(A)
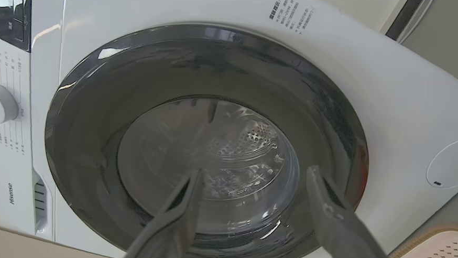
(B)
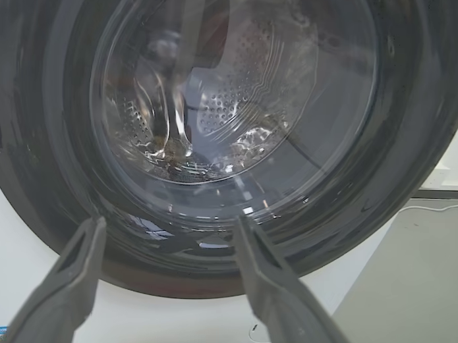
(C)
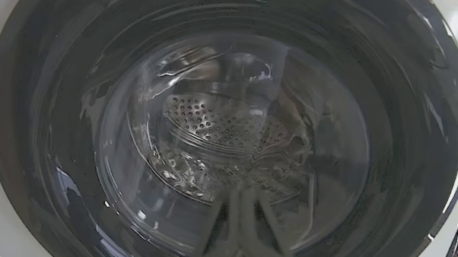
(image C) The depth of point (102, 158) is 15.7 in.
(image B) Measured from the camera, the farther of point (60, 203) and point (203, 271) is point (203, 271).
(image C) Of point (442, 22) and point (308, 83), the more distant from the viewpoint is point (308, 83).
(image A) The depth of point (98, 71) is 11.6 in.
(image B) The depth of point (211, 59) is 12.9 in.
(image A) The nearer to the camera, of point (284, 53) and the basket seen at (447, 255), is point (284, 53).
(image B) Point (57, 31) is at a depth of 9.3 in.
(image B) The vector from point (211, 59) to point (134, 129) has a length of 4.2 in.
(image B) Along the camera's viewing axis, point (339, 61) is 14.5 in out.
